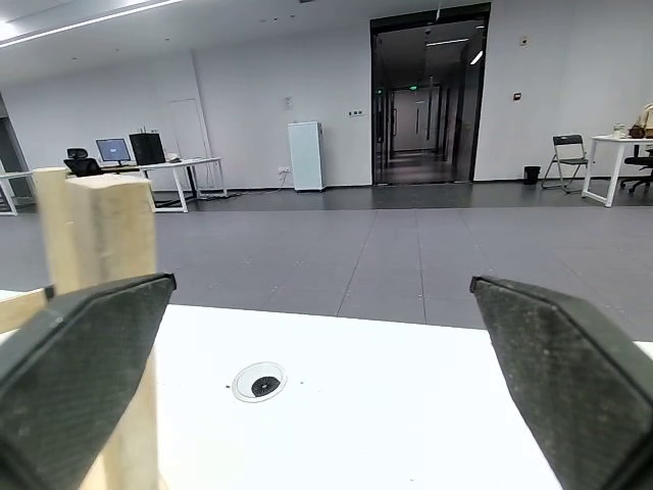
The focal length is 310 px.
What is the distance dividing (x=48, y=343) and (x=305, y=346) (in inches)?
13.55

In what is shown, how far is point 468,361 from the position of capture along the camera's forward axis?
0.340 meters

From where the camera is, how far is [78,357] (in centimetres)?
6.0

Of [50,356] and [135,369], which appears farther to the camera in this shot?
[135,369]

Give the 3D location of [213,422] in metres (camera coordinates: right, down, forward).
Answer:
(-0.103, 0.149, 0.290)

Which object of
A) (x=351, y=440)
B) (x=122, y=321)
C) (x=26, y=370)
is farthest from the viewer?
(x=351, y=440)

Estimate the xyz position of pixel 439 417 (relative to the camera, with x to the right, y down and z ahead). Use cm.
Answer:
(10.3, 13.8, 27.8)

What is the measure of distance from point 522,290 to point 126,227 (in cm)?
13.4

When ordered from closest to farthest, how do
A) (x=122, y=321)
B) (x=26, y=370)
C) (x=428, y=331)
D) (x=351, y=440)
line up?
1. (x=26, y=370)
2. (x=122, y=321)
3. (x=351, y=440)
4. (x=428, y=331)

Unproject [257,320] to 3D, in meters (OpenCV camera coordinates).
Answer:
(-0.098, 0.084, 0.450)

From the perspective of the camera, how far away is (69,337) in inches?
2.31

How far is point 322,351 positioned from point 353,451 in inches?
5.17

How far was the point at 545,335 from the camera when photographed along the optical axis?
66 millimetres

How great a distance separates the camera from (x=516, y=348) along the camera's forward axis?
7.5 cm

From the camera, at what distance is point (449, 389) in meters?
0.307

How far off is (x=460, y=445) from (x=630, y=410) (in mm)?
250

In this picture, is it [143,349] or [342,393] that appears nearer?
[143,349]

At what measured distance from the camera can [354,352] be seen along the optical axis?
36.7 cm

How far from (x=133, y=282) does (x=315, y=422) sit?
0.813ft

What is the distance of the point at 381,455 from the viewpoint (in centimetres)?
24.8

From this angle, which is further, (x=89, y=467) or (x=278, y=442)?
(x=278, y=442)

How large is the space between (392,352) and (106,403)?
0.328 metres

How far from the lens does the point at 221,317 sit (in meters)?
0.464
